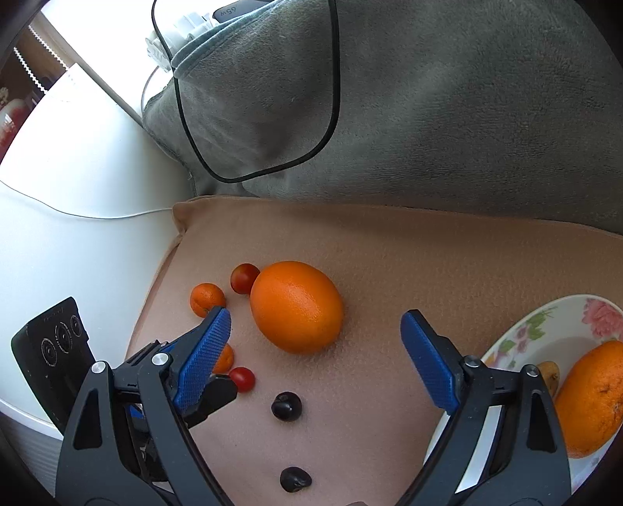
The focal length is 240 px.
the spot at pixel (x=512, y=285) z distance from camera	121 millimetres
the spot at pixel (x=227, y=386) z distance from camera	106 millimetres
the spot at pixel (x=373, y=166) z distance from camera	141 millimetres
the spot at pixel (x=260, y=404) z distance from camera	174 millimetres
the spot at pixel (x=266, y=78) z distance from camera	123 millimetres
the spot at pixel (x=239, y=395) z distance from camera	187 millimetres
